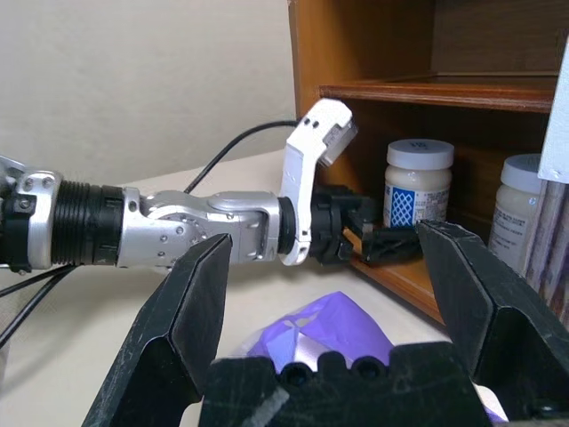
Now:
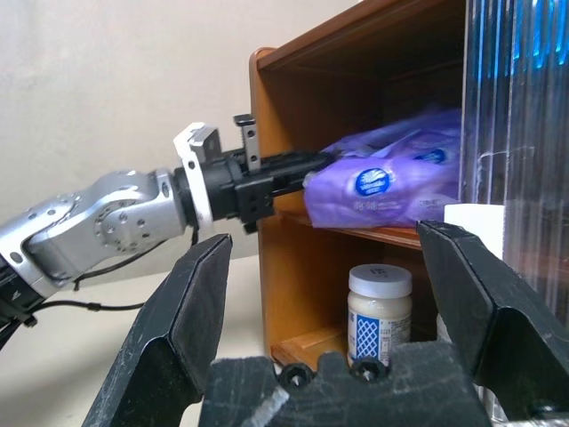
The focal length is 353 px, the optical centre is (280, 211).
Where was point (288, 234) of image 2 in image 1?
hidden
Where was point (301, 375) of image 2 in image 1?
on the gripper
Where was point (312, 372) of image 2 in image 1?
on the gripper
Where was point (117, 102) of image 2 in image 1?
out of view
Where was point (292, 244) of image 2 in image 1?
hidden
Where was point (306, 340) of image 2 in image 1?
hidden
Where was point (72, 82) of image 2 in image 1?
out of view
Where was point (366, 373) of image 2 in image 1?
on the gripper
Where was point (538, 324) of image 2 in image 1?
on the gripper
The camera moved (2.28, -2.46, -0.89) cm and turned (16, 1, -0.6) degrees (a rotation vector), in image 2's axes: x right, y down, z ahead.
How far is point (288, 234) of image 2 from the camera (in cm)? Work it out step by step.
Match in image 1: hidden, so can't triangulate
Depth by eye ≈ 35.1 cm
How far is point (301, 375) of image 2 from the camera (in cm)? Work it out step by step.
Match in image 1: it moves with the camera, so can't triangulate
Depth by eye ≈ 6.2 cm
